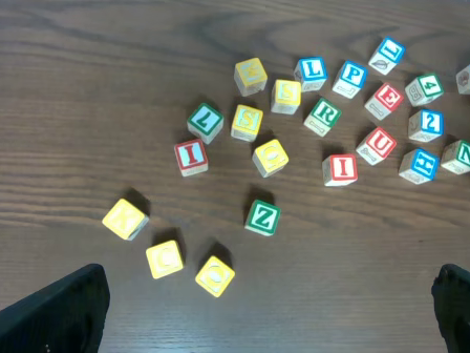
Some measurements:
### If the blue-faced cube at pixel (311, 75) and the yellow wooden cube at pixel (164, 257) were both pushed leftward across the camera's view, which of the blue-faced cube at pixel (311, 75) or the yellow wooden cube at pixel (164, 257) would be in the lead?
the yellow wooden cube

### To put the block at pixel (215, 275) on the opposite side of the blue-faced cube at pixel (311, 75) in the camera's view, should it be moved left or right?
right

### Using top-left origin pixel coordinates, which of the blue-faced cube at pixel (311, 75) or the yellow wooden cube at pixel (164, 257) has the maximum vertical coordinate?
the yellow wooden cube

